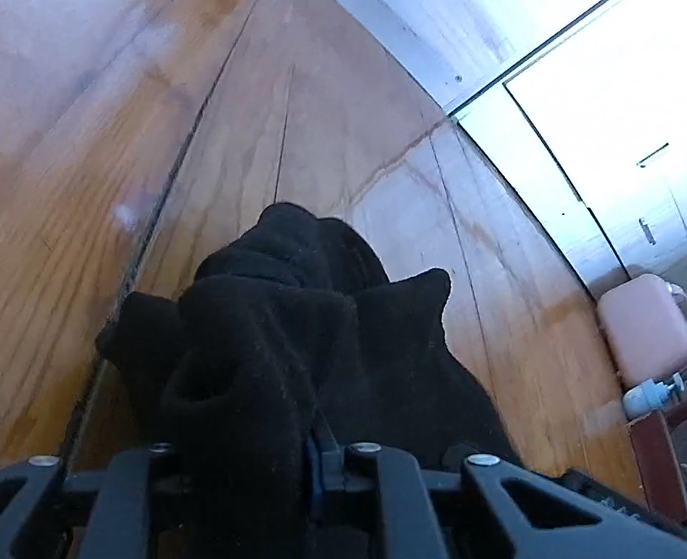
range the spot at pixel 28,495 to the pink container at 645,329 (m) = 1.45
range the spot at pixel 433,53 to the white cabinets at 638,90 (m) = 0.48
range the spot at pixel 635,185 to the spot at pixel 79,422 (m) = 1.36
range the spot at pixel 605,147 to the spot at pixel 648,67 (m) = 0.22
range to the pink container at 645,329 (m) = 1.26
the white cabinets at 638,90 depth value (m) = 1.04
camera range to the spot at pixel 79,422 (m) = 0.16
